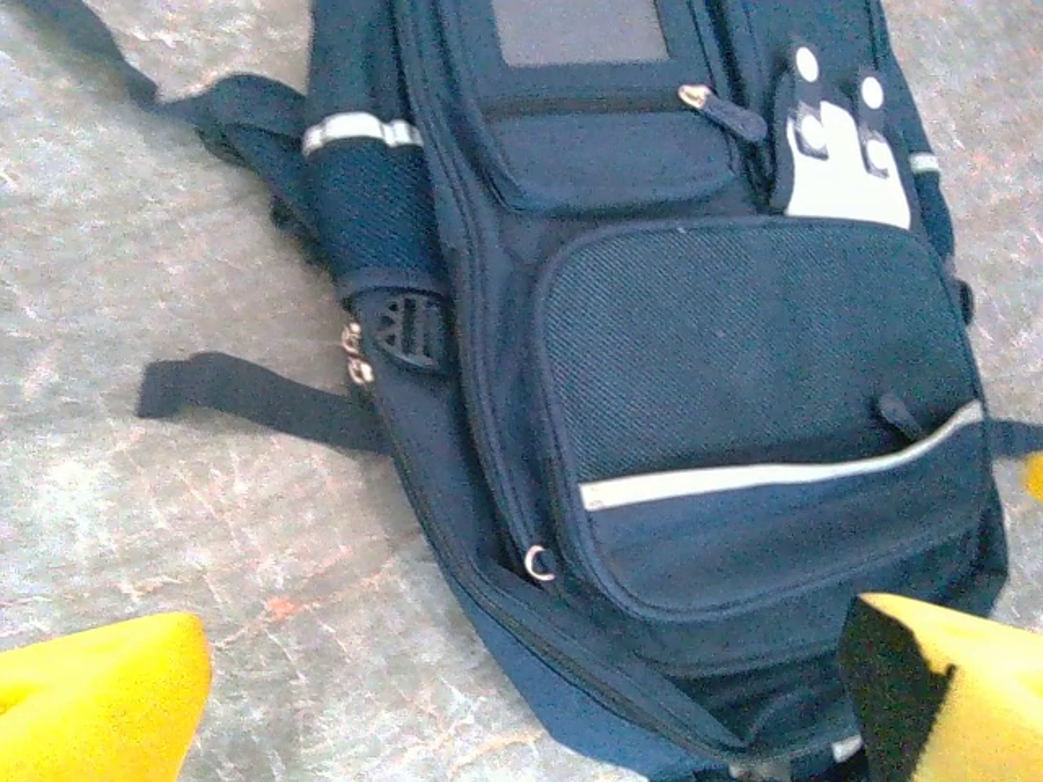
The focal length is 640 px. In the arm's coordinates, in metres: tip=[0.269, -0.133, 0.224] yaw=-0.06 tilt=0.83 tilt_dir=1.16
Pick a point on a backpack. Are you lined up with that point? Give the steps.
Backpack: at (631, 240)
Where the gripper would land if it went straight down: (362, 613)
Gap right in the image ≈ 0.086 m
Gap up in the image ≈ 0.142 m
Image right, in the arm's axes = (cos(yaw), sin(yaw)) = (cos(-0.06), sin(-0.06)) = (0.998, -0.060)
Image up, in the arm's axes = (-sin(yaw), cos(yaw)) = (0.060, 0.998)
Move = gap right * image right + gap up * image up = 0.086 * (0.998, -0.060) + 0.142 * (0.060, 0.998) = (0.094, 0.137) m
Goal = tip + move = (0.269, -0.133) + (0.094, 0.137) = (0.363, 0.004) m
Length of the move = sqrt(0.094^2 + 0.137^2) = 0.166 m
Lined up (within 0.02 m)? 0.166 >= 0.02, so no
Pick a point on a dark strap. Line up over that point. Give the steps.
Dark strap: at (215, 382)
Where the gripper would land if it went straight down: (362, 613)
Gap right in the image ≈ -0.072 m
Gap up in the image ≈ 0.102 m
Image right, in the arm's axes = (cos(yaw), sin(yaw)) = (cos(-0.06), sin(-0.06)) = (0.998, -0.060)
Image up, in the arm's axes = (-sin(yaw), cos(yaw)) = (0.060, 0.998)
Move = gap right * image right + gap up * image up = -0.072 * (0.998, -0.060) + 0.102 * (0.060, 0.998) = (-0.066, 0.106) m
Goal = tip + move = (0.269, -0.133) + (-0.066, 0.106) = (0.203, -0.027) m
Length of the move = sqrt((-0.066)^2 + 0.106^2) = 0.125 m
Lined up already (within 0.02 m)? 0.125 >= 0.02, so no
